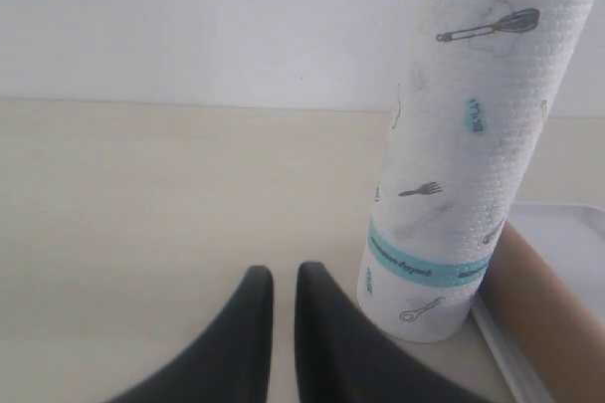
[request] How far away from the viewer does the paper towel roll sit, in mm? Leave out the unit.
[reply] 260
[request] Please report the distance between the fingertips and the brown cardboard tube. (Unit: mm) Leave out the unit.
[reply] 256
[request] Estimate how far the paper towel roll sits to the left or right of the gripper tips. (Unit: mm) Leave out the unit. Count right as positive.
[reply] +89
